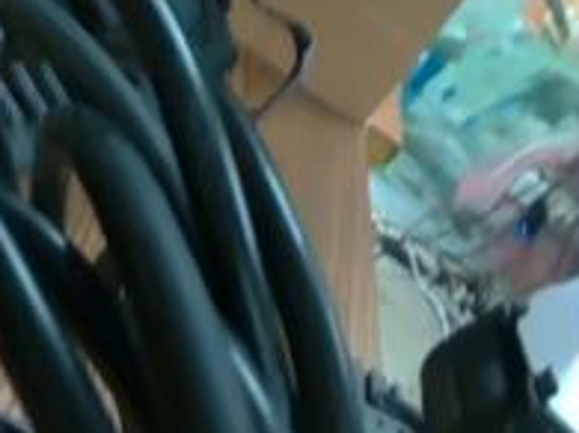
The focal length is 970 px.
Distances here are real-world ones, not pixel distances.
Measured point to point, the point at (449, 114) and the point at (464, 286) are forty-seven centimetres apart.
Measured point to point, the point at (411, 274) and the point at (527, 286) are forty-eight centimetres apart.
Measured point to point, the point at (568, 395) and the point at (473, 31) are two hundred twelve centimetres apart.
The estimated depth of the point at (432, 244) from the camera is two hundred sixty-eight centimetres.
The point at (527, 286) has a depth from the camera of two hundred eighty centimetres.
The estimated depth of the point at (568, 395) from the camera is forty-one centimetres.
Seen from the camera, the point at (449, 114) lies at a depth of two hundred fifty-five centimetres.
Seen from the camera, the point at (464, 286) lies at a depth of two hundred sixty-three centimetres.
